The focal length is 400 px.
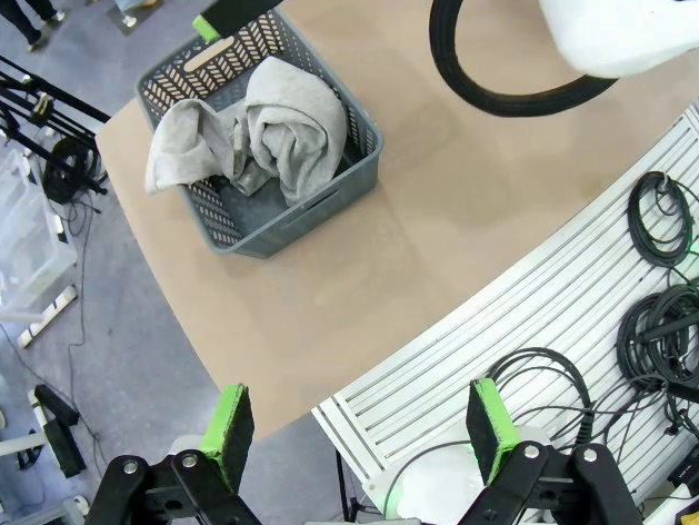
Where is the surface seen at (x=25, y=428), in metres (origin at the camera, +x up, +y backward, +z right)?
(-0.885, -1.486, -1.725)

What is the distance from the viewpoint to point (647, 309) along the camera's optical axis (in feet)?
1.936

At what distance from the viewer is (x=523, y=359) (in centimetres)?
61.6

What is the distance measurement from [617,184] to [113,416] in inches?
75.69

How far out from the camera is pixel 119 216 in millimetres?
1572

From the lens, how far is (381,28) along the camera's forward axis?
0.570 meters

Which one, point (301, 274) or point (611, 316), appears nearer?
point (301, 274)

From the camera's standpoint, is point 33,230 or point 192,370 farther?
point 33,230

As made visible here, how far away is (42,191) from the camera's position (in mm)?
1561

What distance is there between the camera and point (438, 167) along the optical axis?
53.1cm

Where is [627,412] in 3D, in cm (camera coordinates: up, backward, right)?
(-27.1, -56.7, 50.4)

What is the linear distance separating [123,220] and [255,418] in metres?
1.417

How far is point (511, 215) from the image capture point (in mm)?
511

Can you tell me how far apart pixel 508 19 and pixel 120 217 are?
64.96 inches

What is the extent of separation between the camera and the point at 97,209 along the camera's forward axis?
1.587m

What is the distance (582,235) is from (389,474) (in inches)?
21.10

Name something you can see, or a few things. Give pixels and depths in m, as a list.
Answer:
- counter (440, 216): 0.522 m

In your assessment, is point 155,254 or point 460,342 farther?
point 460,342
